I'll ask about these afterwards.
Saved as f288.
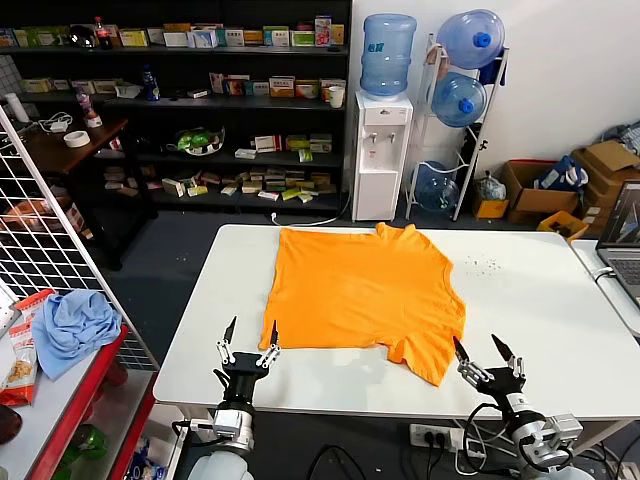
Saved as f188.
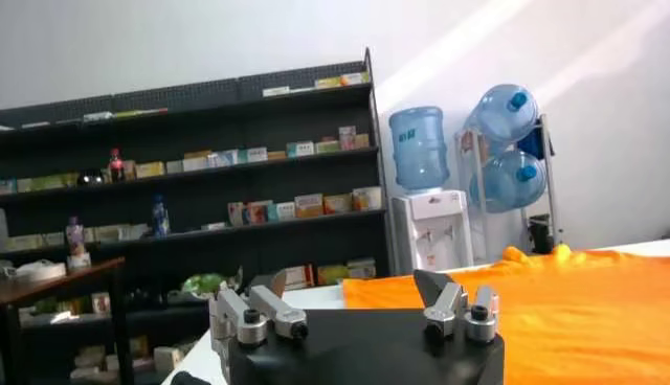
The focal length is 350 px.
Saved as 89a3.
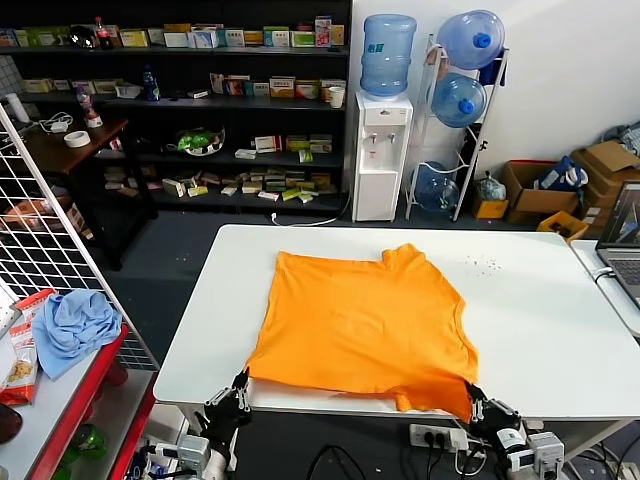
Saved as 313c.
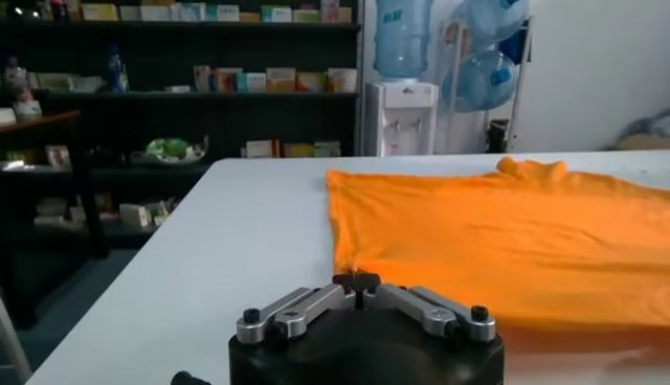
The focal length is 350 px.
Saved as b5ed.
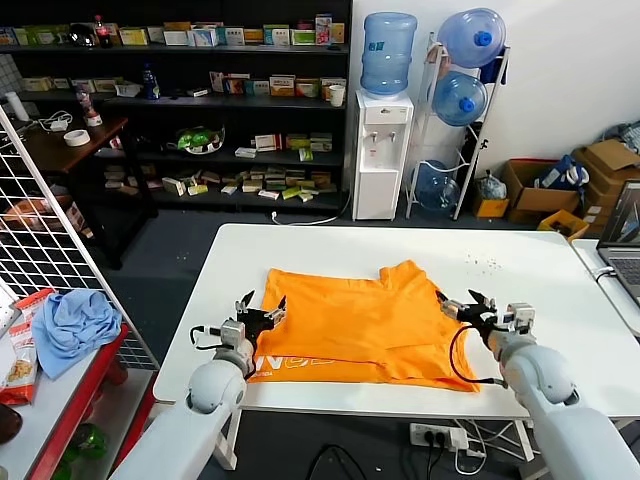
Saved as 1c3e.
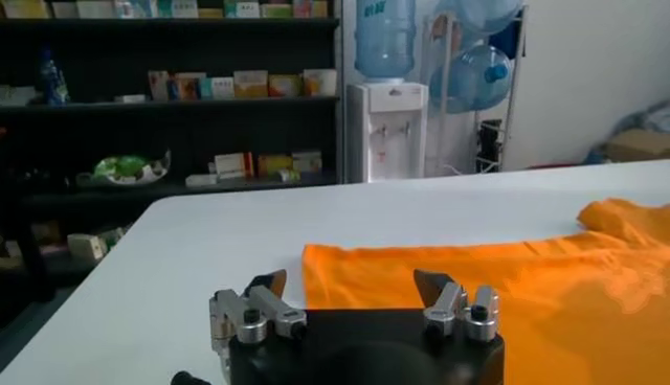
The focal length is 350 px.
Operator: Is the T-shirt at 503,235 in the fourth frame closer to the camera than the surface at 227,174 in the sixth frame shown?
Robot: yep
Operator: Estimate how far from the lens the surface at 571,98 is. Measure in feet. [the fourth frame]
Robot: about 6.8 ft
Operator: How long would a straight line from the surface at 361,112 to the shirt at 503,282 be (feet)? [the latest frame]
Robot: about 4.0 ft
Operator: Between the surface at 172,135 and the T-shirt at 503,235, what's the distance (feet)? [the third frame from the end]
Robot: about 6.2 ft
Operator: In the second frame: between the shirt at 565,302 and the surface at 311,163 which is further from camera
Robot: the surface at 311,163
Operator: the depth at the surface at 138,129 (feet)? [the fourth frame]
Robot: about 6.2 ft
